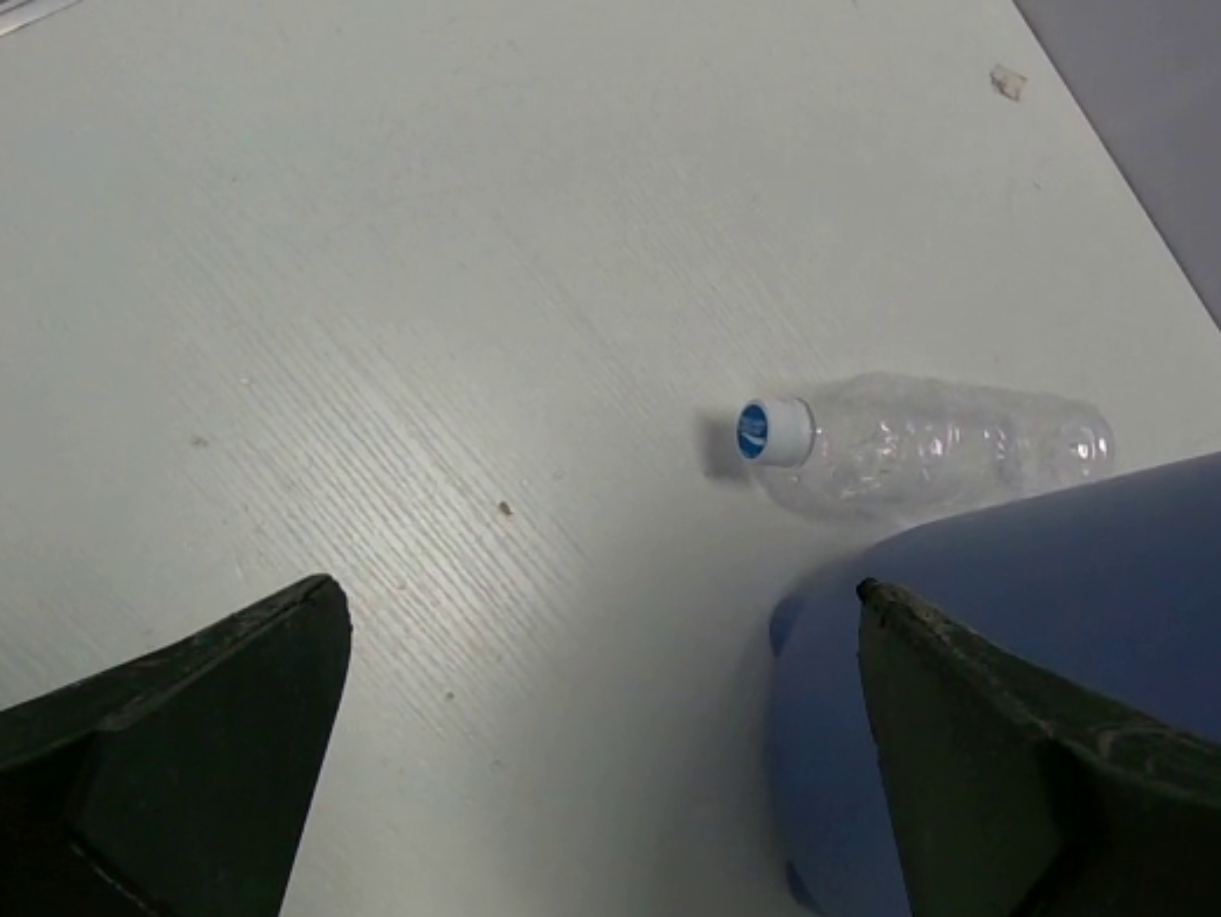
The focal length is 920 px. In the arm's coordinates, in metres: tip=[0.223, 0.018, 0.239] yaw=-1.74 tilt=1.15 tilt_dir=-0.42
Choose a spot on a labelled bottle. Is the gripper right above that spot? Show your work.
Labelled bottle: at (880, 445)
Going straight down, the gripper lands at: (325, 643)
Offset right in the image: about 0.225 m
Offset up in the image: about 0.091 m
Image right, in the arm's axes = (cos(yaw), sin(yaw)) = (cos(-1.74), sin(-1.74)) = (-0.168, -0.986)
Image up, in the arm's axes = (-sin(yaw), cos(yaw)) = (0.986, -0.168)
Move = offset right * image right + offset up * image up = 0.225 * (-0.168, -0.986) + 0.091 * (0.986, -0.168) = (0.052, -0.237) m
Goal = tip + move = (0.223, 0.018) + (0.052, -0.237) = (0.275, -0.219) m
Length of the move = sqrt(0.052^2 + (-0.237)^2) = 0.243 m
Lined up (within 0.02 m)? 0.243 >= 0.02, so no
